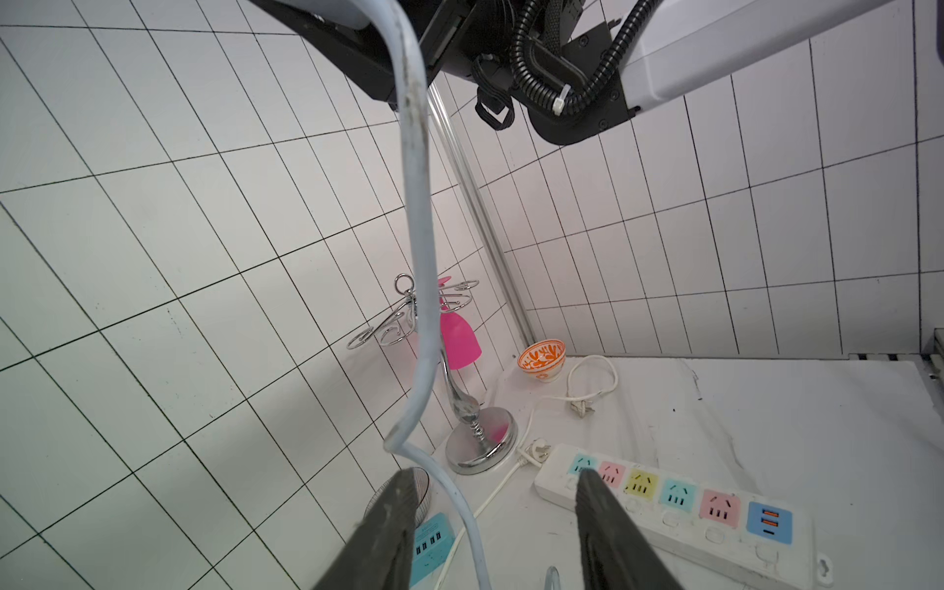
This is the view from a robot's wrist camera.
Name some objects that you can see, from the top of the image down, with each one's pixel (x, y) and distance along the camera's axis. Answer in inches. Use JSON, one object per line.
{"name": "orange patterned bowl", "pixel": [544, 360], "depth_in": 30.3}
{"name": "blue plastic object", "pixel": [680, 495], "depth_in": 14.8}
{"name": "blue plastic object", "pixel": [767, 521], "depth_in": 12.6}
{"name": "blue plastic object", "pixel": [434, 539], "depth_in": 18.2}
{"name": "white power strip", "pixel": [761, 543], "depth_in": 12.1}

